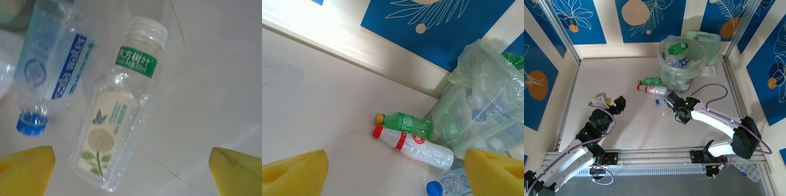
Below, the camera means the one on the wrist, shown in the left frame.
Q: Tell me the gap between the fingertips and the flower-label bottle at 112,139. In centimeters, please. Round it.
A: 5 cm.
